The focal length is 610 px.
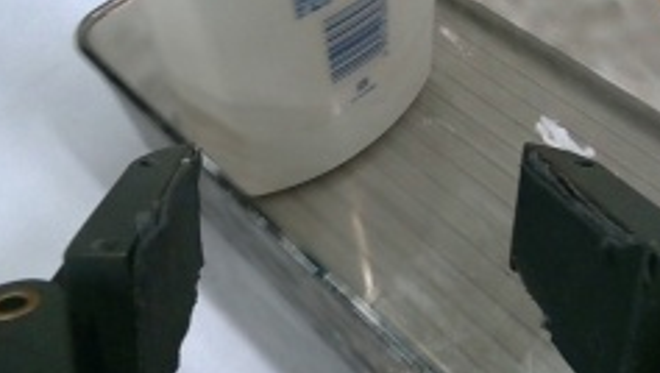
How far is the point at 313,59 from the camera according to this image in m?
0.17

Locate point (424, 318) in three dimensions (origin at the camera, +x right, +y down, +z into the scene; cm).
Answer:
(3.1, 4.3, 20.1)

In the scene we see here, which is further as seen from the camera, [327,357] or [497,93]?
[497,93]

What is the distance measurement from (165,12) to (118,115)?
0.11 meters

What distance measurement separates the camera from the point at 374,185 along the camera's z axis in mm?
226

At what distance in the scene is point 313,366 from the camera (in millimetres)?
196

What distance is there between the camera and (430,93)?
24.4cm

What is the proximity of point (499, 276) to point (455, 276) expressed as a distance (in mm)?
15

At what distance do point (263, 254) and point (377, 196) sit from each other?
60 mm

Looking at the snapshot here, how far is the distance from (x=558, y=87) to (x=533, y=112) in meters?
0.02

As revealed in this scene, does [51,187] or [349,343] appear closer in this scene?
[349,343]

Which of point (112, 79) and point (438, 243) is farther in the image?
point (438, 243)

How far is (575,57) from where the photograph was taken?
0.801 feet

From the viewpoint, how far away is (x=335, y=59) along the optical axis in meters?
0.17

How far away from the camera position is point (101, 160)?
0.24 metres

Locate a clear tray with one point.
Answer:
[494, 237]

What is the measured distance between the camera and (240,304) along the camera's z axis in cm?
20.7

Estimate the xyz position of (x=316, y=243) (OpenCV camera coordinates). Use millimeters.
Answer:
(-5, 20, 216)
